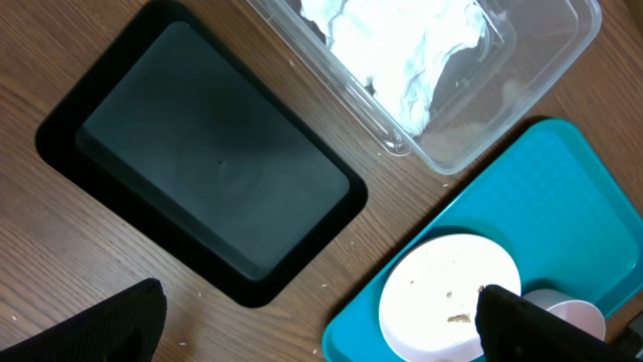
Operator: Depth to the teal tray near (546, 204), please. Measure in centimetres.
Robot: Around 41.5 centimetres
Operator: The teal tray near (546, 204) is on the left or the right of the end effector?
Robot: Right
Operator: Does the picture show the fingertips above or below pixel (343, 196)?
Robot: Below
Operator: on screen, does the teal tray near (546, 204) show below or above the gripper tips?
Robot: Above
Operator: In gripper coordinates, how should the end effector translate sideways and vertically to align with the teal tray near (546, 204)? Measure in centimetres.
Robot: Right 28.5 centimetres; down 13.7 centimetres
